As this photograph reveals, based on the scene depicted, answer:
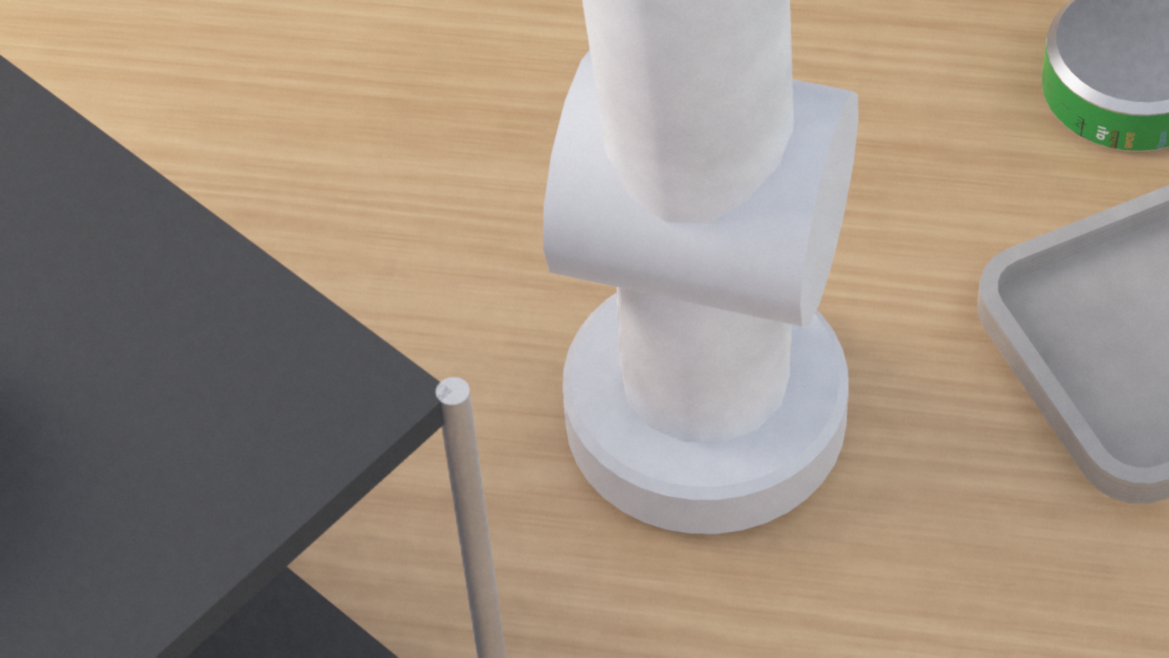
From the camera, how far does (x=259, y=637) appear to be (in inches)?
42.48

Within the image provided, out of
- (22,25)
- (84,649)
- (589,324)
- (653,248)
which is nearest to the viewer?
(84,649)

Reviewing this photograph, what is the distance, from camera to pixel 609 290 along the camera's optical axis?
1.20 metres

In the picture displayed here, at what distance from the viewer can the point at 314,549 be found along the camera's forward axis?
1.12 meters

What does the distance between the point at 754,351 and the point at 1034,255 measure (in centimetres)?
18.7

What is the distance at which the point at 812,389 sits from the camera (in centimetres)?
111.5

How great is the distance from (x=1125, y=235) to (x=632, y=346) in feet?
0.87

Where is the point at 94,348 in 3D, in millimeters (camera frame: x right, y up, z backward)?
(-163, -7, -862)

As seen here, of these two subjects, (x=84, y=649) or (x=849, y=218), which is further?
(x=849, y=218)

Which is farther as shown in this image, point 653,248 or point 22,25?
point 22,25

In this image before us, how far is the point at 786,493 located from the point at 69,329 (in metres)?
0.35

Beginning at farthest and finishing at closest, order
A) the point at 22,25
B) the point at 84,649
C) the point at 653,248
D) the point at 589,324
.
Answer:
the point at 22,25 > the point at 589,324 > the point at 653,248 > the point at 84,649

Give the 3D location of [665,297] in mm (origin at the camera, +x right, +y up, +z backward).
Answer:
(32, 12, -1025)

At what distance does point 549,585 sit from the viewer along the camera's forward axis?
1.10 meters

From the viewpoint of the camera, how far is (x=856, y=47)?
127.8 centimetres

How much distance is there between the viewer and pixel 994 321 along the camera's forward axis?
1.16m

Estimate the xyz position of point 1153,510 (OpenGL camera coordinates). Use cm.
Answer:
(24.4, -7.8, -111.2)

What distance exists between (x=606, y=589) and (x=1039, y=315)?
0.787ft

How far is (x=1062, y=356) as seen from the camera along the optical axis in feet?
3.80

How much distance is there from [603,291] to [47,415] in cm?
39.7

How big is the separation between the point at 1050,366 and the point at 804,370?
0.387ft

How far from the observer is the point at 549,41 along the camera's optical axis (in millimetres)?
1290

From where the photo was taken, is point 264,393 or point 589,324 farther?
point 589,324
